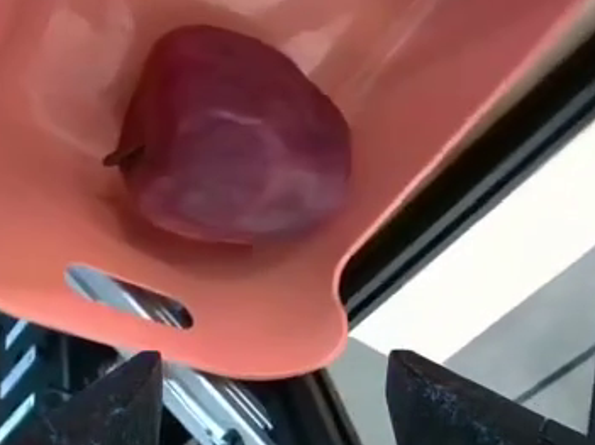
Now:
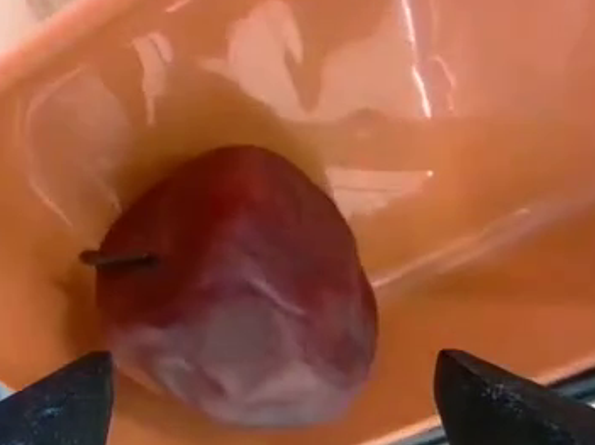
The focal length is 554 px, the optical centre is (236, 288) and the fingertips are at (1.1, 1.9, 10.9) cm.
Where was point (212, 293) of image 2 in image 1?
[192, 134]
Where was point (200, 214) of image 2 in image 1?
[162, 85]
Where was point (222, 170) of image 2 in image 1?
[166, 49]
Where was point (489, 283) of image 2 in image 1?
[427, 54]
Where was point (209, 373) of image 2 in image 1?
[220, 195]
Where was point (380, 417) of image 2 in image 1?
[378, 191]
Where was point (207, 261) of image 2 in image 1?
[179, 113]
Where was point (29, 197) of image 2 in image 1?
[54, 140]
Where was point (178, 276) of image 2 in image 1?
[166, 134]
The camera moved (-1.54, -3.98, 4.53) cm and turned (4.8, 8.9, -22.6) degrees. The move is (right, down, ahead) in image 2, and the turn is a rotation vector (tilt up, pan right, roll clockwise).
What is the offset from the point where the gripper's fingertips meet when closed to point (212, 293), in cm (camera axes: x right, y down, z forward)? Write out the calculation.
In image 1: (192, 134)
Lens distortion: small
Corrected for the turn = (192, 134) rotated by (-4.8, -8.9, 22.6) degrees = (162, 158)
Shift in y = 158 − 293 = -135 px
Pixels from centre = 158 − 288 = -130 px
Depth = (focal length × move down − pixels from centre × move ahead) ÷ shift = (554 × (-3.98) − (-130) × 4.53) ÷ (-135) = (-2204.92 − (-588.9)) ÷ (-135) = -1616.02 ÷ (-135) = 12.0 cm
Right of the camera = (x − centre x) × depth ÷ focal length = (212 − 236) × 12.0 ÷ 554 = -0.5 cm
Down from the camera = (y − centre y) × depth ÷ focal length = (293 − 288) × 12.0 ÷ 554 = 0.1 cm
From the fingertips = (right, down, depth) − fingertips = (-0.5, 0.1, 12.0) − (1.1, 1.9, 10.9) = (-1.6, -1.8, 1.1) cm
Is that point where the fingertips would close? no
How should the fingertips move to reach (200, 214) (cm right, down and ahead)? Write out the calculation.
In image 1: (162, 85)
Lens distortion: small
Corrected for the turn = (162, 85) rotated by (-4.8, -8.9, 22.6) degrees = (153, 102)
Shift in y = 102 − 214 = -112 px
Pixels from centre = 102 − 288 = -186 px
Depth = (focal length × move down − pixels from centre × move ahead) ÷ shift = (554 × (-3.98) − (-186) × 4.53) ÷ (-112) = (-2204.92 − (-842.58)) ÷ (-112) = -1362.34 ÷ (-112) = 12.2 cm
Right of the camera = (x − centre x) × depth ÷ focal length = (200 − 236) × 12.2 ÷ 554 = -0.8 cm
Down from the camera = (y − centre y) × depth ÷ focal length = (214 − 288) × 12.2 ÷ 554 = -1.6 cm
From the fingertips = (right, down, depth) − fingertips = (-0.8, -1.6, 12.2) − (1.1, 1.9, 10.9) = (-1.9, -3.5, 1.3) cm
Is that point where the fingertips would close? no
